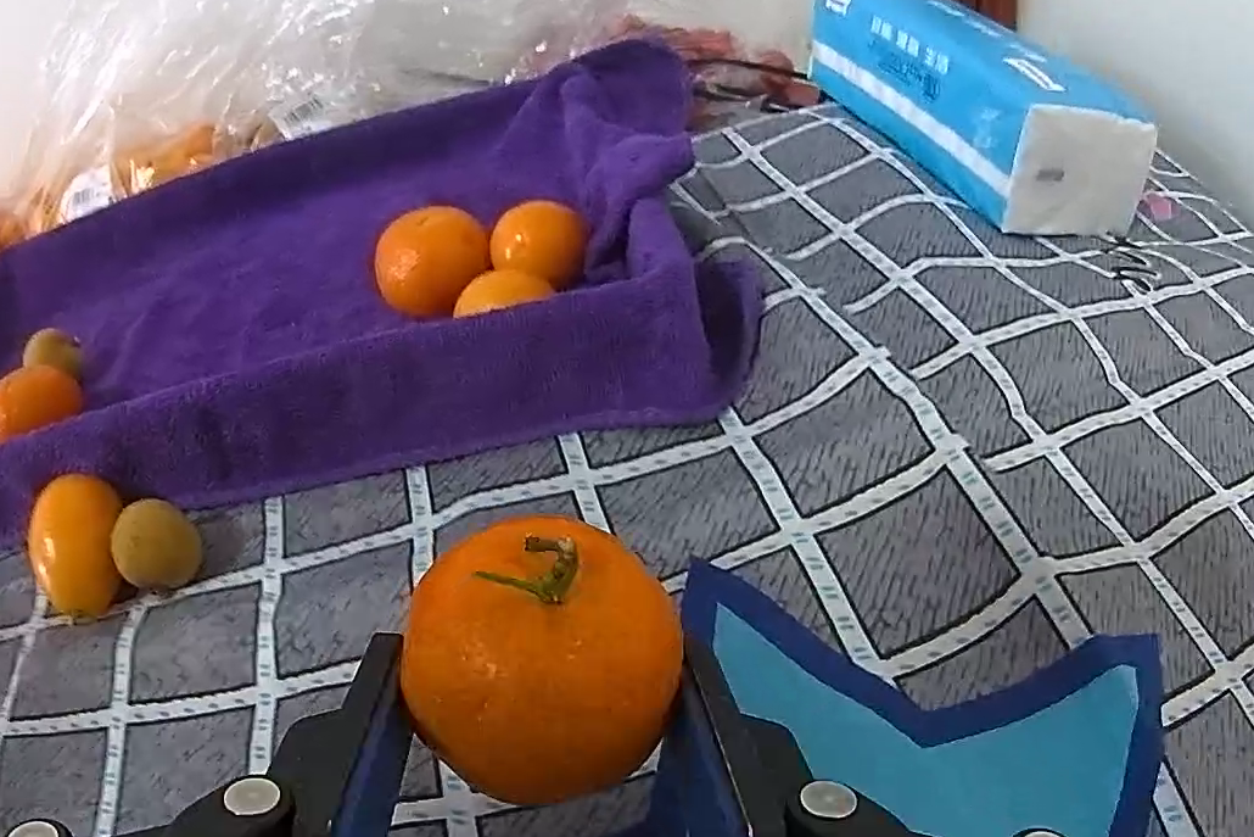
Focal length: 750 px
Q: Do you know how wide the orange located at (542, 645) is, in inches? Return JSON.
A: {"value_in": 1.6}
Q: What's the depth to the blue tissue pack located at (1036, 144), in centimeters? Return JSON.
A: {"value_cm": 19.9}
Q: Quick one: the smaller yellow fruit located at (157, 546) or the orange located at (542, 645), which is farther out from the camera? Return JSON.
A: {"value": "smaller yellow fruit"}
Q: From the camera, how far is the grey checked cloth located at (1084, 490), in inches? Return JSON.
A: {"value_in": 5.9}
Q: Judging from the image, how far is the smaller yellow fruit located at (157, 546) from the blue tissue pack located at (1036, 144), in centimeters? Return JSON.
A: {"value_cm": 30.1}
